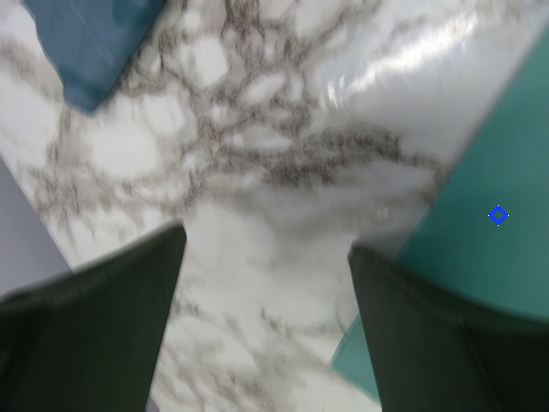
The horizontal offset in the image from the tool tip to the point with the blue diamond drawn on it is 7.9 centimeters right.
